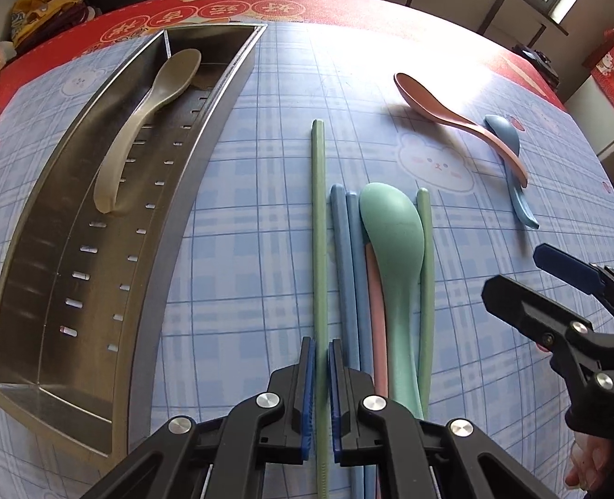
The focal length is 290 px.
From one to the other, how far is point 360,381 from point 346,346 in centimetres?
4.1

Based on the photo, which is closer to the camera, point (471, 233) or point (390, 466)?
point (390, 466)

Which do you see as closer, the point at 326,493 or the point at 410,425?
the point at 410,425

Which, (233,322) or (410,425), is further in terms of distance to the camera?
(233,322)

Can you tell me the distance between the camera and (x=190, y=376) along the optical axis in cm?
11.4

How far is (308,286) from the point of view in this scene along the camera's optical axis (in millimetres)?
139

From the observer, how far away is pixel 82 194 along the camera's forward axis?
137 mm

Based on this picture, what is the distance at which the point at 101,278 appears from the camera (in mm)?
124

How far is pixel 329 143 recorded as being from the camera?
178 mm

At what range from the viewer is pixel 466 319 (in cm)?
14.3

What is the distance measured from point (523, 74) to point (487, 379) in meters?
0.581

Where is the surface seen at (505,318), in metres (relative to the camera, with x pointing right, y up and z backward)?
(0.085, -0.028, -0.098)

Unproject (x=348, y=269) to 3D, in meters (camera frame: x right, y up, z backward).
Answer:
(0.020, -0.010, -0.140)

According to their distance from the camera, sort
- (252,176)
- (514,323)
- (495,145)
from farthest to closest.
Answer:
1. (495,145)
2. (252,176)
3. (514,323)

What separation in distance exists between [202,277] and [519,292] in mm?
144

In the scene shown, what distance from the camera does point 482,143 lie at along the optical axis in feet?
0.695

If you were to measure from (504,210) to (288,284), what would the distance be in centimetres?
17.7

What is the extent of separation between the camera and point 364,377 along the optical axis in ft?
0.297

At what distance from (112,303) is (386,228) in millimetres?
147

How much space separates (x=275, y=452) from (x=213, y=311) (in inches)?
3.17

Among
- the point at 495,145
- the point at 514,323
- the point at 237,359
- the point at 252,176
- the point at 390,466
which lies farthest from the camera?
the point at 495,145

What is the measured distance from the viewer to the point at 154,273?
0.096 meters

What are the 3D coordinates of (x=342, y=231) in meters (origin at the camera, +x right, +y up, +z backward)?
(0.018, 0.009, -0.147)
